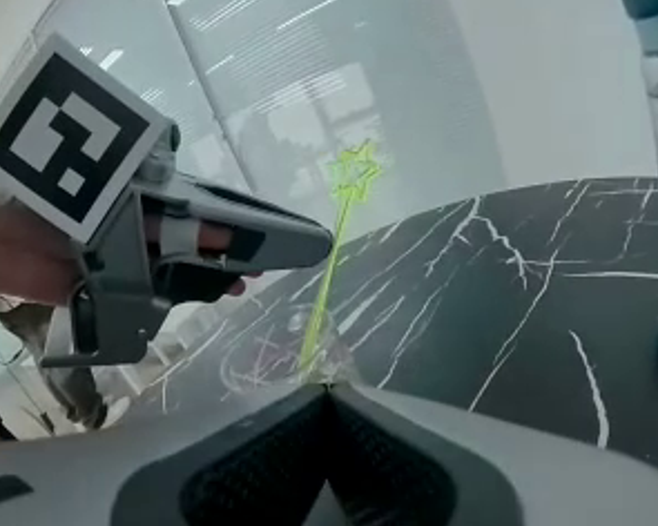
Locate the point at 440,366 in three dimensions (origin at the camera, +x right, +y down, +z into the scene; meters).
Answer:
(0.092, 0.088, 0.271)

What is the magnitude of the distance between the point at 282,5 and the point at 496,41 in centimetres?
85.1

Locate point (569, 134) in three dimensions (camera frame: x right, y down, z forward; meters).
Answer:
(0.895, -0.453, 1.021)

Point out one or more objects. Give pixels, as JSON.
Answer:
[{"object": "clear cup", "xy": [266, 362]}]

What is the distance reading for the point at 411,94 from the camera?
1.172 m

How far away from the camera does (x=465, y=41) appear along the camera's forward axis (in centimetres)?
97.3

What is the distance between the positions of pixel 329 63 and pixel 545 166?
940 mm

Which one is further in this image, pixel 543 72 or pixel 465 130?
pixel 465 130

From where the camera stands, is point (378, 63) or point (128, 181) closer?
point (128, 181)

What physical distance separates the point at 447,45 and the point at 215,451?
4.480 ft

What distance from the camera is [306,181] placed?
4.870 feet

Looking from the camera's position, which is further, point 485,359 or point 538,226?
point 538,226

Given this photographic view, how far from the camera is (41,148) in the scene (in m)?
0.106

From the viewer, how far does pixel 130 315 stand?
0.161m

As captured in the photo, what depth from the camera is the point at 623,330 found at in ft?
0.668

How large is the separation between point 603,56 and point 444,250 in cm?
115.0

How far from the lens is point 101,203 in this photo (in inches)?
4.84

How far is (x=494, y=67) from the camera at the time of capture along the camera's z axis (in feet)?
3.230
